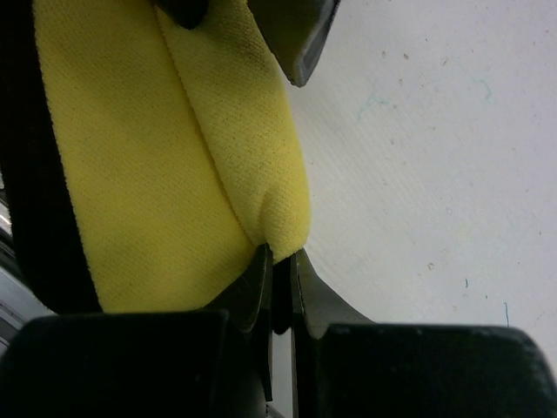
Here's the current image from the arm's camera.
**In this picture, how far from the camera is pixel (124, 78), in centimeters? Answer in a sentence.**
The camera is separated from pixel (124, 78) by 13.1 centimeters.

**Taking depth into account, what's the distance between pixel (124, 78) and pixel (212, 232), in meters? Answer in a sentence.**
Taking depth into account, pixel (124, 78) and pixel (212, 232) are 0.069 meters apart.

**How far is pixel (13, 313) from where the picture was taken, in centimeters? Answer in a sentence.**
From the viewpoint of this photo, pixel (13, 313) is 12.6 centimeters away.

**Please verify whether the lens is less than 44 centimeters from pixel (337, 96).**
yes

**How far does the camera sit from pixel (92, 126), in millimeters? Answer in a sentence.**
From the viewpoint of this photo, pixel (92, 126) is 126 millimeters away.

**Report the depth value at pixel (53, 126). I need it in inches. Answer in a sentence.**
The camera is separated from pixel (53, 126) by 4.8 inches.

